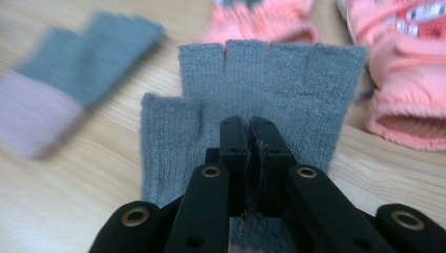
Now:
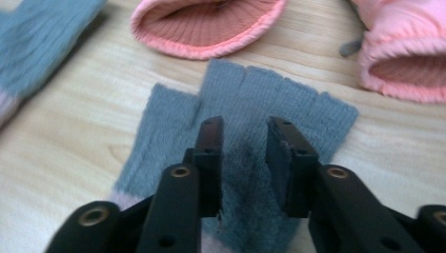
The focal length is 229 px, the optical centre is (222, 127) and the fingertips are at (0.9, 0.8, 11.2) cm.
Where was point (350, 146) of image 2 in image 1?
[356, 177]
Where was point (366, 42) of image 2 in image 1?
[375, 99]
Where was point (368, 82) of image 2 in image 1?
[374, 128]
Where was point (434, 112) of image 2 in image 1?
[424, 157]
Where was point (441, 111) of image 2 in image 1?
[429, 157]
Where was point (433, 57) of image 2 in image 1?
[425, 119]
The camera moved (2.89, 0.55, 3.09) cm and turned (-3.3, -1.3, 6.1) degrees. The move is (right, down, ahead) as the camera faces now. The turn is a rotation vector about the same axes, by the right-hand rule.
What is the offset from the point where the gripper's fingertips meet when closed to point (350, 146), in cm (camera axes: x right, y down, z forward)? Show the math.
In image 1: (356, 177)
Lens distortion: small
Without the rotation = (356, 177) rotated by (3.3, 1.3, -6.1) degrees = (366, 149)
Disparity in x = 366 − 350 = 16 px
Pixels from centre = 366 − 222 = 144 px
Depth = (focal length × move right − pixels from centre × move ahead) / disparity = (229 × 2.89 − 144 × 3.09) / 16 = (661.81 − 444.96) / 16 = 216.85 / 16 = 13.6 cm
Right of the camera = (x − centre x) × depth / focal length = (350 − 222) × 13.6 / 229 = 7.6 cm
Down from the camera = (y − centre y) × depth / focal length = (146 − 127) × 13.6 / 229 = 1.1 cm
Offset = (right, down, depth) − fingertips = (7.6, 1.1, 13.6) − (0.9, 0.8, 11.2) = (6.7, 0.3, 2.4) cm
Would the fingertips close on that exact spot? no
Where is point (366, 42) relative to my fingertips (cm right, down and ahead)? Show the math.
In image 1: (375, 99)
Lens distortion: small
Without the rotation = (375, 99) rotated by (3.3, 1.3, -6.1) degrees = (380, 68)
Disparity in y = 68 − 42 = 26 px
Pixels from centre = 68 − 127 = -59 px
Depth = (focal length × move down − pixels from centre × move ahead) / disparity = (229 × 0.55 − (-59) × 3.09) / 26 = (125.95 − (-182.31)) / 26 = 308.26 / 26 = 11.9 cm
Right of the camera = (x − centre x) × depth / focal length = (366 − 222) × 11.9 / 229 = 7.5 cm
Down from the camera = (y − centre y) × depth / focal length = (42 − 127) × 11.9 / 229 = -4.4 cm
Offset = (right, down, depth) − fingertips = (7.5, -4.4, 11.9) − (0.9, 0.8, 11.2) = (6.6, -5.2, 0.7) cm
Would the fingertips close on that exact spot? no
